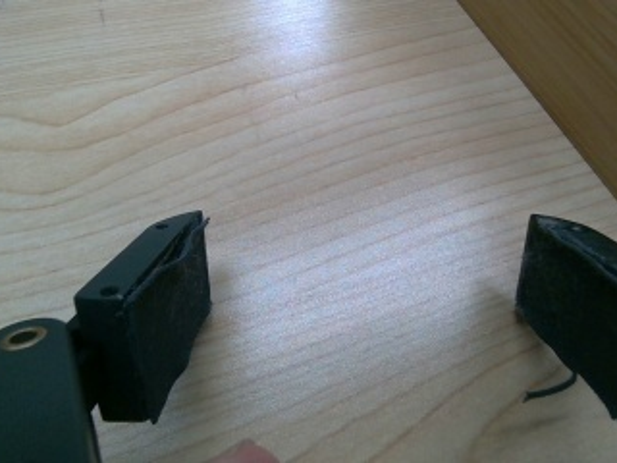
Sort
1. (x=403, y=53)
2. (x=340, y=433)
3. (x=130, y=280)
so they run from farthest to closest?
(x=403, y=53)
(x=340, y=433)
(x=130, y=280)

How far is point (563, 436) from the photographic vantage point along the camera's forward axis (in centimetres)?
8.8

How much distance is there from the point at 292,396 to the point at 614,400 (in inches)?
2.37

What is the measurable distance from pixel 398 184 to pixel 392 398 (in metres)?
0.057

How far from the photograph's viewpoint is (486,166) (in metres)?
0.121

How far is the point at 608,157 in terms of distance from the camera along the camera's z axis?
0.374 feet

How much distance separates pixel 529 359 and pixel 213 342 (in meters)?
0.074

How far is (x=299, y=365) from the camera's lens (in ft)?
0.314

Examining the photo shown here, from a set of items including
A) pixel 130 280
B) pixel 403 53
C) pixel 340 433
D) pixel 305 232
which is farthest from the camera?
pixel 403 53

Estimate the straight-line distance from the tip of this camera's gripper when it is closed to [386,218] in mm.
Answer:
13

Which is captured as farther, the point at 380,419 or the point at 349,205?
the point at 349,205

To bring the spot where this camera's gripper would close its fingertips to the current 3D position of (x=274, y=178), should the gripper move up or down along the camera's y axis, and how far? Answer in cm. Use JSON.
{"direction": "up", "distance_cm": 2.3}

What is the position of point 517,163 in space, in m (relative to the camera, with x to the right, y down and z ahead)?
(0.062, -0.020, 0.122)

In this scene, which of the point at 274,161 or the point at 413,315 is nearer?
the point at 413,315

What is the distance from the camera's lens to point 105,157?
12.2 cm

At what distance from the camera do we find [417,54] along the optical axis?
143 millimetres

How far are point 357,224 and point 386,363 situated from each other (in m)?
0.037

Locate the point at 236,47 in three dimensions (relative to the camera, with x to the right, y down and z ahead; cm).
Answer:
(-2.5, -6.3, 14.4)

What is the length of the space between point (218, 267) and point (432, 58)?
101 millimetres

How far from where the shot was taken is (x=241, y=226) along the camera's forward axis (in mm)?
112

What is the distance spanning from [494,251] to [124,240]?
97 mm

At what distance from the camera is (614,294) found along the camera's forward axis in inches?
2.52

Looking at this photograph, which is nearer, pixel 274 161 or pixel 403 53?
pixel 274 161

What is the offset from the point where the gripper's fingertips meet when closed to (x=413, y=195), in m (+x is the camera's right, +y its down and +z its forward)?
(0.016, -0.018, 0.003)

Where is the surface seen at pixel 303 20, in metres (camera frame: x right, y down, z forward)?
(-0.002, -0.076, 0.150)

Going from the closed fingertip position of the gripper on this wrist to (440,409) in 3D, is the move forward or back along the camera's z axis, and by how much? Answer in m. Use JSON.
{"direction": "back", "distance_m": 0.022}

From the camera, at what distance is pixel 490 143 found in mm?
125
